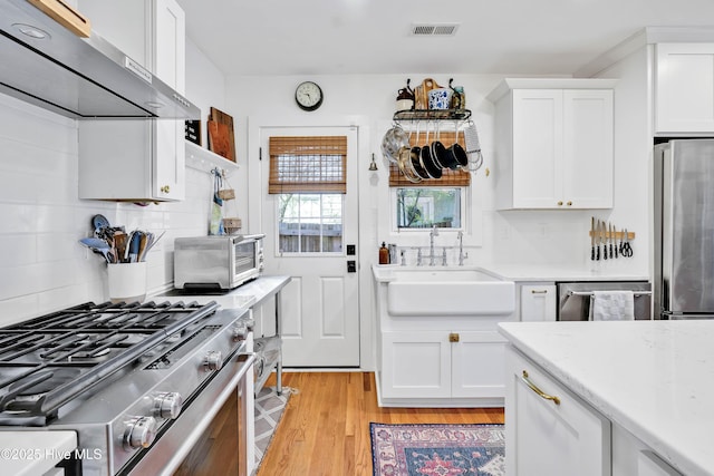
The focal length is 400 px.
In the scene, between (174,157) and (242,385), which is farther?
(174,157)

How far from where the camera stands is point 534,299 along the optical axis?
255 centimetres

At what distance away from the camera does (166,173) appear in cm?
177

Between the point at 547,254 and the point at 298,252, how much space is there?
205 centimetres

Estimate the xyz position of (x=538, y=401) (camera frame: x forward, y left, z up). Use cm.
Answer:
(105, -47, -43)

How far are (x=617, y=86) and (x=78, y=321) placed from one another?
3.48 m

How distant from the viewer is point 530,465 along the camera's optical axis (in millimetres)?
1092

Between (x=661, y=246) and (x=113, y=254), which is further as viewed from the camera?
(x=661, y=246)

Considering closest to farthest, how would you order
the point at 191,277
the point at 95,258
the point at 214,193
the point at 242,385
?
the point at 242,385, the point at 95,258, the point at 191,277, the point at 214,193

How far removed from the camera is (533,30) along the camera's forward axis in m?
2.56

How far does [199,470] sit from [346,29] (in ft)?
8.03

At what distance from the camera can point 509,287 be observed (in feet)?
8.23

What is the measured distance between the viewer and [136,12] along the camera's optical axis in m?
1.63

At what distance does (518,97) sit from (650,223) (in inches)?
48.3

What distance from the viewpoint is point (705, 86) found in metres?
2.59

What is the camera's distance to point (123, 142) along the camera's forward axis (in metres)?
1.64

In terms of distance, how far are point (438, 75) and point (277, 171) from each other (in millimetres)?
1535

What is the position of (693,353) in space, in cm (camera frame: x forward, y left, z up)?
(100, -84, -29)

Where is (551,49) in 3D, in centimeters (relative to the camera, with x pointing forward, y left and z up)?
(284, -138, 134)

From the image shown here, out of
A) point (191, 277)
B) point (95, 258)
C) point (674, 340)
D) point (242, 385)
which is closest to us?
point (674, 340)

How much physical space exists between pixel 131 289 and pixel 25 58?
0.94m

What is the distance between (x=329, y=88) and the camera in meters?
3.27
